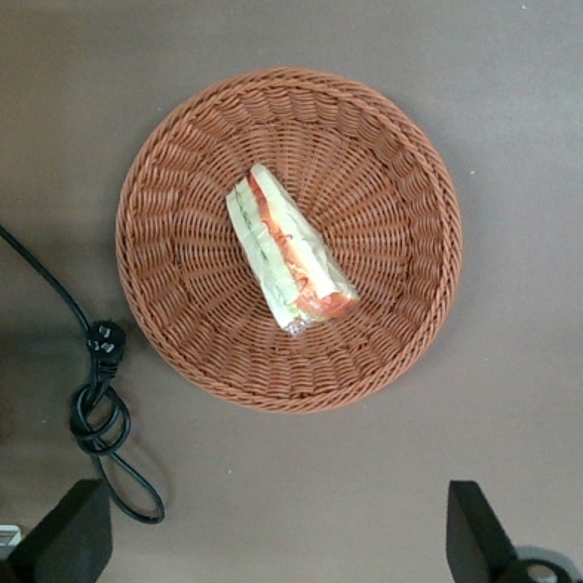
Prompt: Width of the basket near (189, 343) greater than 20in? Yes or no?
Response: no

